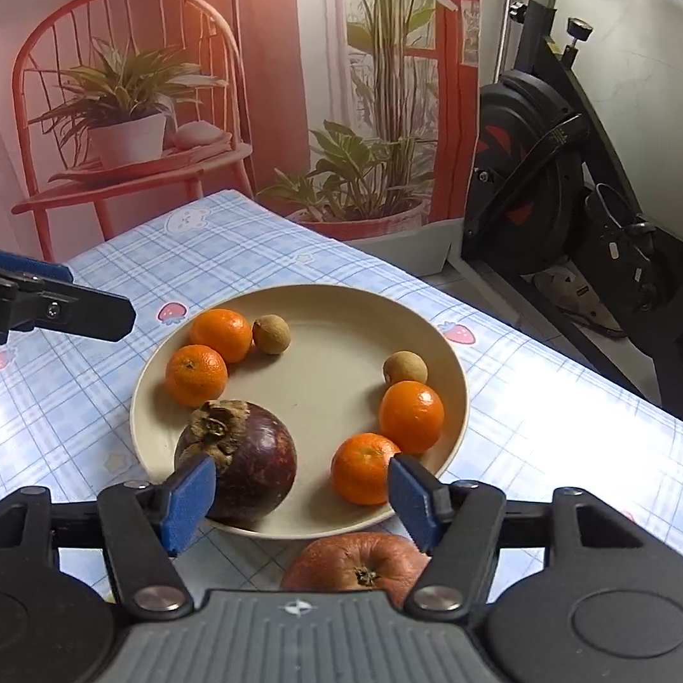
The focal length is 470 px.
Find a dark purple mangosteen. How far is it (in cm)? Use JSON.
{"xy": [243, 466], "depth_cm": 19.2}
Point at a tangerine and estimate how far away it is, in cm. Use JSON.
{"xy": [363, 466], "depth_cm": 21.6}
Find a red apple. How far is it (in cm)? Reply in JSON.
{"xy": [356, 564], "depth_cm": 15.8}
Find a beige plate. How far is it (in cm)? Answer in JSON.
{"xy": [312, 384], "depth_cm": 29.4}
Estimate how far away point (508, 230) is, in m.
1.041
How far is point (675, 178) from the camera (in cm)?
78.7
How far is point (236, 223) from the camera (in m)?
0.491
